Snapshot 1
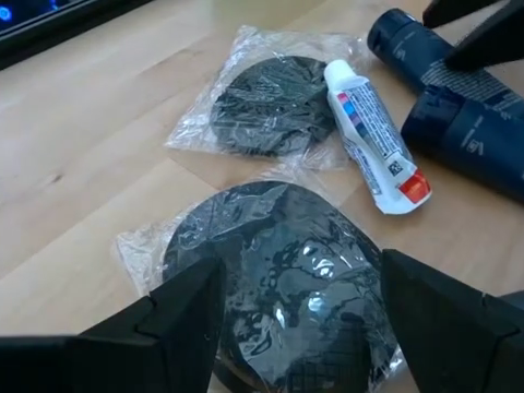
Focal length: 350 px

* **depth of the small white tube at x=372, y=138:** 151 mm
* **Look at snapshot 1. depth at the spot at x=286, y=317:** 114 mm
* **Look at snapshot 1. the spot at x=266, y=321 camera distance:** 114 mm
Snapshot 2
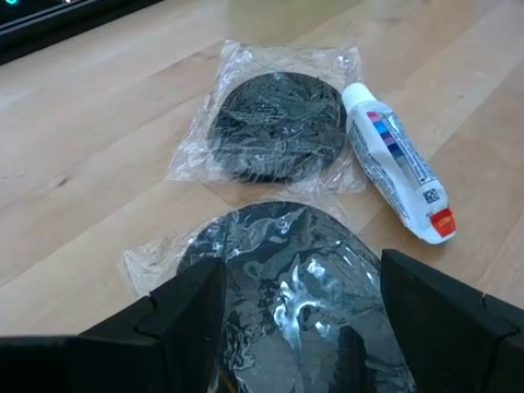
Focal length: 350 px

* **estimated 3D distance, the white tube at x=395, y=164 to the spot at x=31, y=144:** 198 mm
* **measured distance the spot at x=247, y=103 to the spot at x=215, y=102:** 25 mm
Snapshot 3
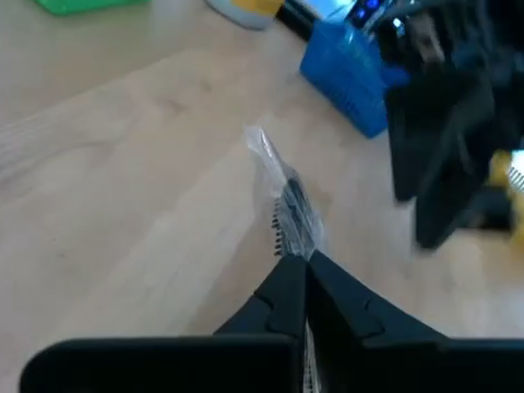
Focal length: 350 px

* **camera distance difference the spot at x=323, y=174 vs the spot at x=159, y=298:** 140 mm
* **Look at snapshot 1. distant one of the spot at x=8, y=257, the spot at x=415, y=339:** The spot at x=8, y=257
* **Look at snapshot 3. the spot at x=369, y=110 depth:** 384 mm
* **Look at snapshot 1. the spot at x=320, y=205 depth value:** 143 mm
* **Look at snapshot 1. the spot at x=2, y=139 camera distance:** 222 mm
